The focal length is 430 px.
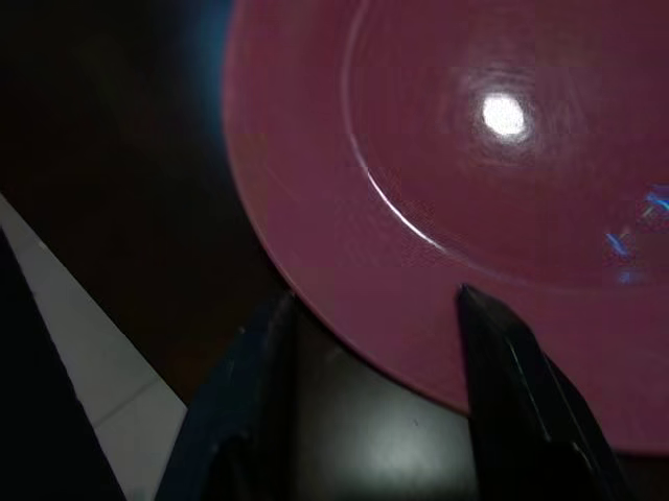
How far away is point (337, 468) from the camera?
0.104 metres

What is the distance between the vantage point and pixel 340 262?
108 millimetres

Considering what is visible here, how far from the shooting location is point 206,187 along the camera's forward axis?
13.6cm

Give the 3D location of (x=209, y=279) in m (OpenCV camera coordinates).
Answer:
(-0.037, 0.008, 0.122)

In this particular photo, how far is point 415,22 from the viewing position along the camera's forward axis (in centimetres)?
13.2

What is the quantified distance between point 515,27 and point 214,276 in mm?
114

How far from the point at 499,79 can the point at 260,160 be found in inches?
2.83

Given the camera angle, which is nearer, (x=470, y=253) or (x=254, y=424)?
(x=254, y=424)

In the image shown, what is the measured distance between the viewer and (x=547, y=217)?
0.114m

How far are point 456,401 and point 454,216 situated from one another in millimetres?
49

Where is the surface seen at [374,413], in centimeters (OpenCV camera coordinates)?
(0.9, 4.1, 10.9)

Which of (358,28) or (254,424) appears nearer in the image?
(254,424)

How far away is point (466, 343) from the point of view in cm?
9.8

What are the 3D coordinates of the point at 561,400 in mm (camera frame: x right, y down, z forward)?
(37, 25, 72)

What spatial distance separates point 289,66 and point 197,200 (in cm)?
5.0

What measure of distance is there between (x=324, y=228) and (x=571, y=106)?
77mm

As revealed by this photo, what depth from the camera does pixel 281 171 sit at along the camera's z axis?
0.383 ft

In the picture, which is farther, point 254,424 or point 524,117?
point 524,117

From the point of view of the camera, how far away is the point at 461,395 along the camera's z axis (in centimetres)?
9.3

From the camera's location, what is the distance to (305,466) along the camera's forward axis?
10.4 cm
